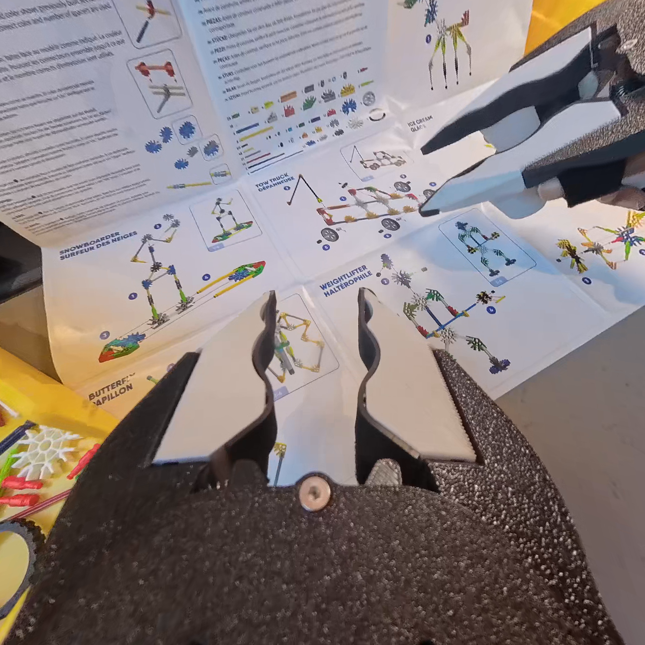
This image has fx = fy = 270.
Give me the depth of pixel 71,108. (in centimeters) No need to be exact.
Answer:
18 centimeters
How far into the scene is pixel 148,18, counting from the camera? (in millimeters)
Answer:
177 millimeters
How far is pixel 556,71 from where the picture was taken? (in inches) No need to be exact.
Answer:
6 inches
